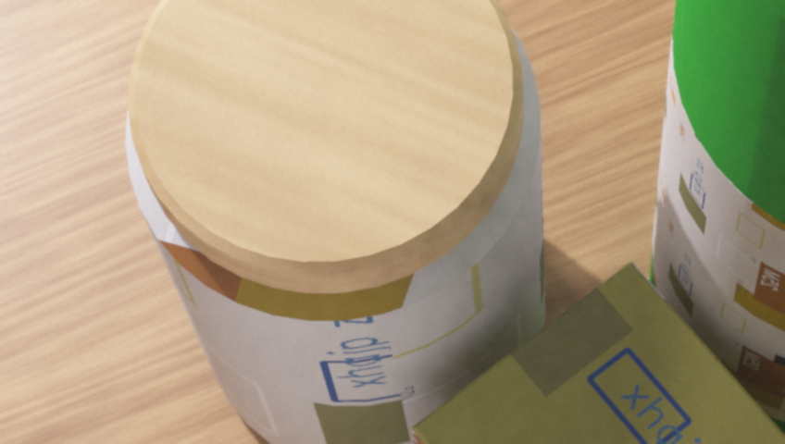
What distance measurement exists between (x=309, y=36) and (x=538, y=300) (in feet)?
0.37

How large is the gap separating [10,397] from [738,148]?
0.806 feet

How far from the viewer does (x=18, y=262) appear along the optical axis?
63.0 centimetres

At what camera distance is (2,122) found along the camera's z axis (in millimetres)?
646

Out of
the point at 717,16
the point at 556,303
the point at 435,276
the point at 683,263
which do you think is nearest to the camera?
the point at 717,16

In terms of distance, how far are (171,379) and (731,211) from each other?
196mm

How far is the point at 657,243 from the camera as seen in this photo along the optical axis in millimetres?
553

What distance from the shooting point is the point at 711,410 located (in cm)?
51.6

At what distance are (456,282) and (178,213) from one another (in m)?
0.06

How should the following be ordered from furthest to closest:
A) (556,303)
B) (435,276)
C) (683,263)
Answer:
(556,303)
(683,263)
(435,276)

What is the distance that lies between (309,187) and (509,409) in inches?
2.97

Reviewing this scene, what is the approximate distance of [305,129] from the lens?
1.586 feet

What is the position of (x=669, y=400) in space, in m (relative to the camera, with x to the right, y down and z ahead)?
(0.060, 0.039, 0.517)

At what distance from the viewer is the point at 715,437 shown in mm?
513

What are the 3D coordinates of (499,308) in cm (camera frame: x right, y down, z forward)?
(2.4, 1.9, 53.0)

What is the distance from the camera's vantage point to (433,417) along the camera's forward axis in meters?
0.52

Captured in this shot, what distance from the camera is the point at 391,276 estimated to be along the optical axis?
48.1 centimetres

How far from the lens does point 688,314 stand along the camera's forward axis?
545 millimetres

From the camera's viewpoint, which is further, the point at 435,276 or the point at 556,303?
the point at 556,303

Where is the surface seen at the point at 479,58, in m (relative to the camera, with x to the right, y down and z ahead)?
(0.018, -0.033, 0.487)

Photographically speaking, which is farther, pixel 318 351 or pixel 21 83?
pixel 21 83

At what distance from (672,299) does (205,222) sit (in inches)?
5.05
